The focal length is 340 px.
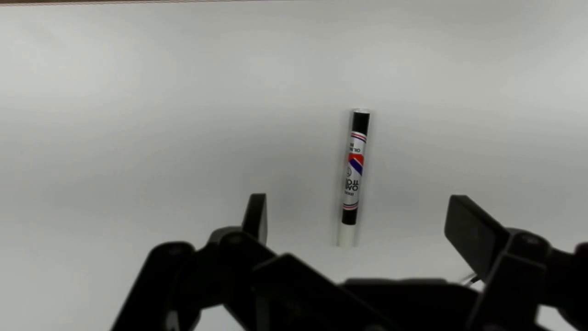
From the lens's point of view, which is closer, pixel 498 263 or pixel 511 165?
pixel 498 263

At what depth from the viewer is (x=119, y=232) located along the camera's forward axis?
0.362 m

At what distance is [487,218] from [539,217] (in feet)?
0.983

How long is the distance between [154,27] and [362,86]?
0.681 feet

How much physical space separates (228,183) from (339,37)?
18.4 centimetres

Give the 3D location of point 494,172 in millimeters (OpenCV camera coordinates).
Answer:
(208, 5, 353)

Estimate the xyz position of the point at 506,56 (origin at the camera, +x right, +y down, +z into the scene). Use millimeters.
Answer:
(206, -108, 330)

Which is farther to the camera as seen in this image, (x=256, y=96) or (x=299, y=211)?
(x=299, y=211)

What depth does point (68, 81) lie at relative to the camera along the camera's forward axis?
0.330 meters

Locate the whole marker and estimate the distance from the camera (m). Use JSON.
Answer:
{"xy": [353, 179], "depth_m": 0.340}

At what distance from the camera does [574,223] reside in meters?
0.365

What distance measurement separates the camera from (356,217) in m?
0.351

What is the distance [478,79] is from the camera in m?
0.334

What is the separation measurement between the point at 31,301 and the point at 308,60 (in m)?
0.402

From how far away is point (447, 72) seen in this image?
33.3cm

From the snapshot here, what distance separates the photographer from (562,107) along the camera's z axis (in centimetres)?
34.0

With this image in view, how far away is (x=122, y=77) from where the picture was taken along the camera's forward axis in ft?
1.083
